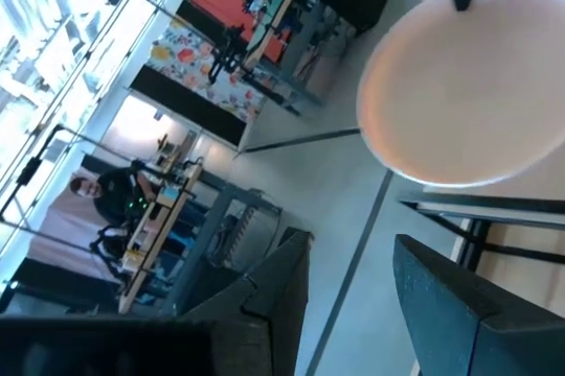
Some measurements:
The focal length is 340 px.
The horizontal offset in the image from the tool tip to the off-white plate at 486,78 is 12.1 centimeters to the right.
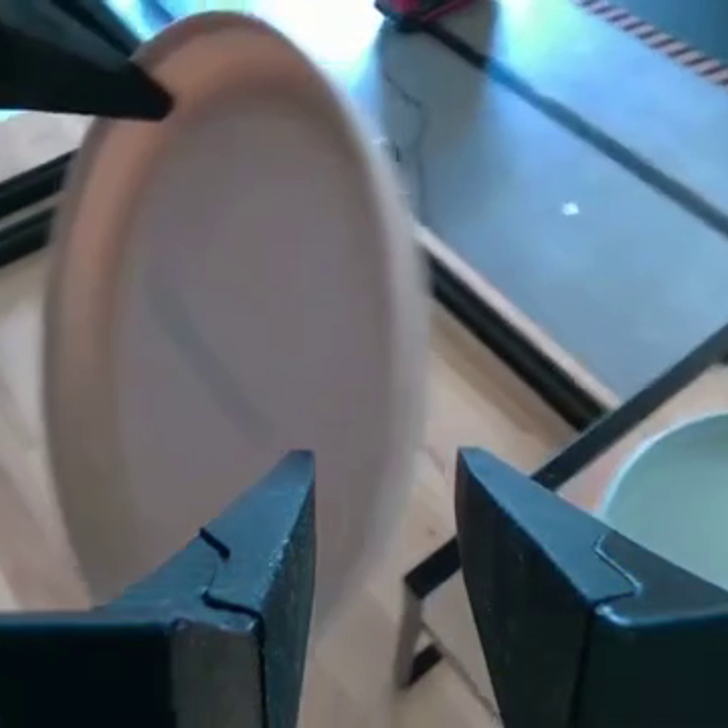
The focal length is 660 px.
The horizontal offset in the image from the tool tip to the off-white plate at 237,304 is 3.7 centimeters to the left.
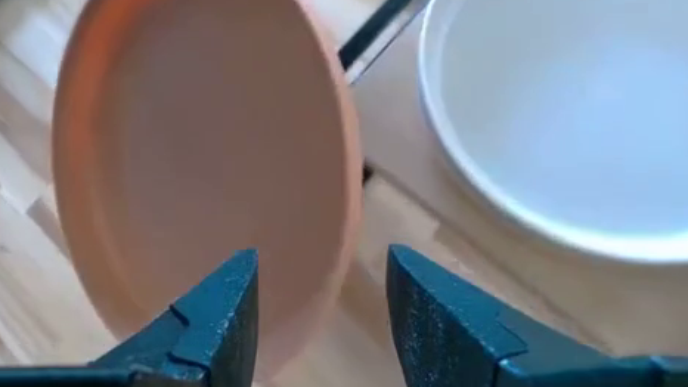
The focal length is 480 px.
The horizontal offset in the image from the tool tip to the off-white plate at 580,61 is 15.2 centimeters to the right.
